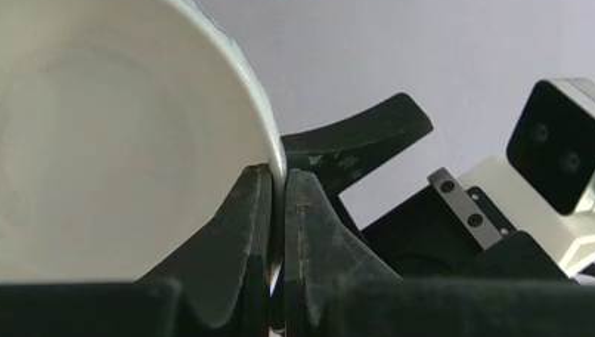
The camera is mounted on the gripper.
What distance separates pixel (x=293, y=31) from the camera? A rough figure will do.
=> 0.84 m.
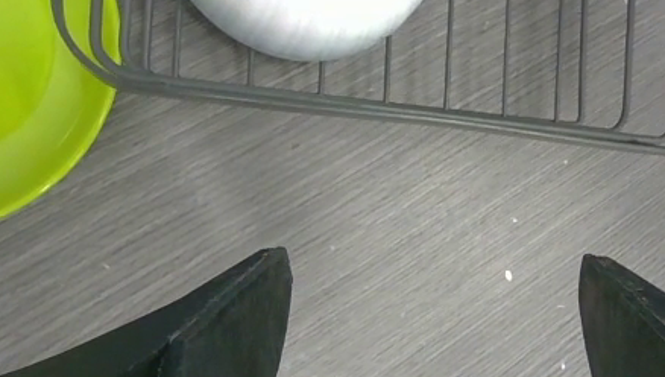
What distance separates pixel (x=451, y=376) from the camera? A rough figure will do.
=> 0.33 m.
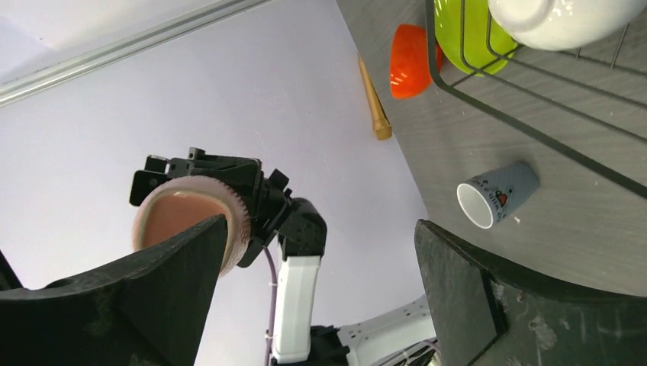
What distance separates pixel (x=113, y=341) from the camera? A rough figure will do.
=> 0.07 m.
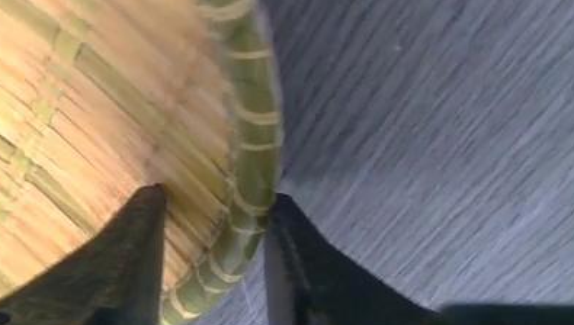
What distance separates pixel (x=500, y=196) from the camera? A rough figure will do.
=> 0.15 m.
